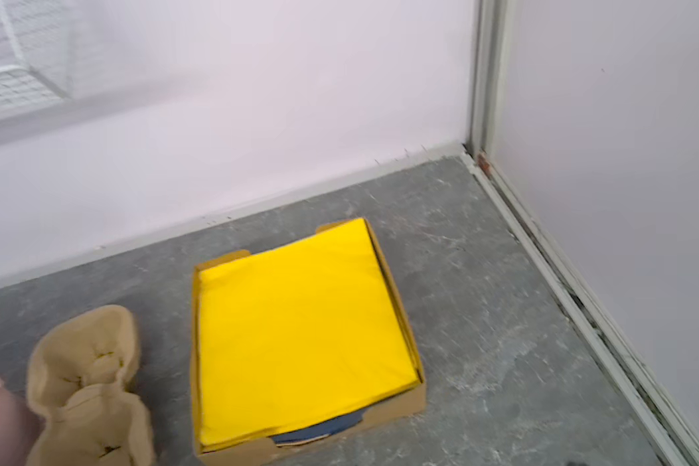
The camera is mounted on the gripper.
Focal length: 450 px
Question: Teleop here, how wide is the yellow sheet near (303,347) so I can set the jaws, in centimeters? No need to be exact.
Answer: 20 cm.

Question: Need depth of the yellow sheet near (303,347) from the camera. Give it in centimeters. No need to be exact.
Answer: 44 cm.

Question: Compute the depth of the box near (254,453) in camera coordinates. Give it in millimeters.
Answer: 395 mm.

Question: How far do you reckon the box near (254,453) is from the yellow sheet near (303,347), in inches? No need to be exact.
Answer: 4 in.

